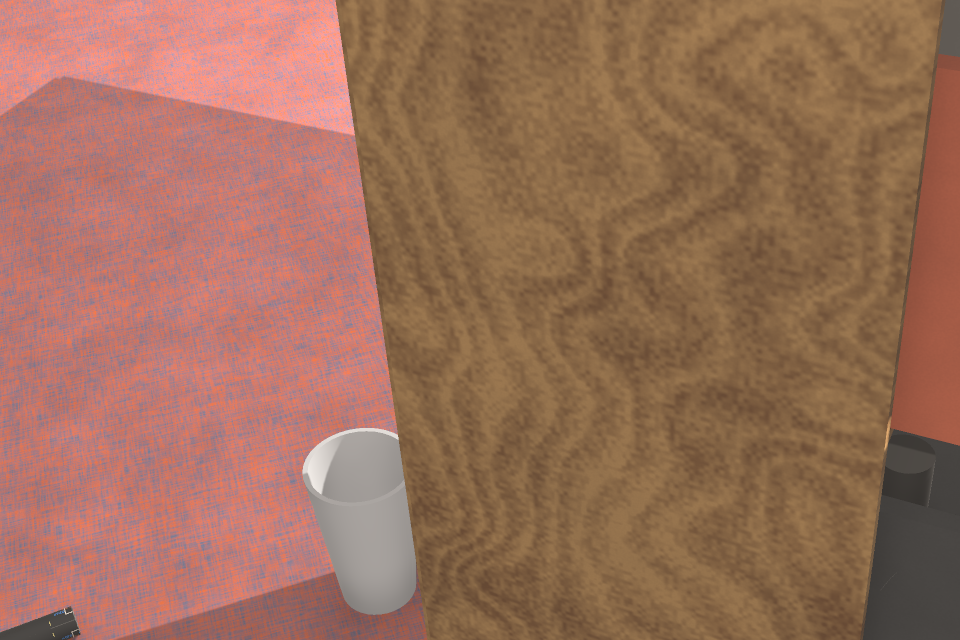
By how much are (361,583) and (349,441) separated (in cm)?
8.4

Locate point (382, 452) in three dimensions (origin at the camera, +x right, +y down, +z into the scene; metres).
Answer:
(-0.058, 0.079, 0.870)

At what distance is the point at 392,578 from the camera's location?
86.5 centimetres

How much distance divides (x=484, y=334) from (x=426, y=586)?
6.14 inches

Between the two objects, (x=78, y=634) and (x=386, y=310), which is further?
(x=78, y=634)

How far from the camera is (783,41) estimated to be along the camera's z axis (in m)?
0.405

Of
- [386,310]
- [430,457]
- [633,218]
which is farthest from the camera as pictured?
[430,457]

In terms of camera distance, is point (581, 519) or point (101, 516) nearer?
point (581, 519)

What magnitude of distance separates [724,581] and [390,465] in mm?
358

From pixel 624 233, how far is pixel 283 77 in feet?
3.368

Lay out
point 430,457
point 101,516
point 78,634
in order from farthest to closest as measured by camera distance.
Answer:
point 101,516, point 78,634, point 430,457

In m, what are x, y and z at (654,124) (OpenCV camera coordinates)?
(0.053, -0.059, 0.441)

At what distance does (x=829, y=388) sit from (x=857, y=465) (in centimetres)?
3.2

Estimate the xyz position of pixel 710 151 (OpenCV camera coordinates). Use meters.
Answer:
(0.069, -0.050, 0.437)

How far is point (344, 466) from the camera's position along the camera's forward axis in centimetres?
87.4

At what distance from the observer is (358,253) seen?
1192 mm

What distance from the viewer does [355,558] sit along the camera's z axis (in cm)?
84.8

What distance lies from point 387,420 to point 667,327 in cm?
55.9

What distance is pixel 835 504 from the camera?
19.53 inches

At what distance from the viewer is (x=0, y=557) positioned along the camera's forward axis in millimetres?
946

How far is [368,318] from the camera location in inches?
44.13

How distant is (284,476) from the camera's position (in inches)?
38.86

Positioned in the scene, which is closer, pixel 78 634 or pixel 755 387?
pixel 755 387
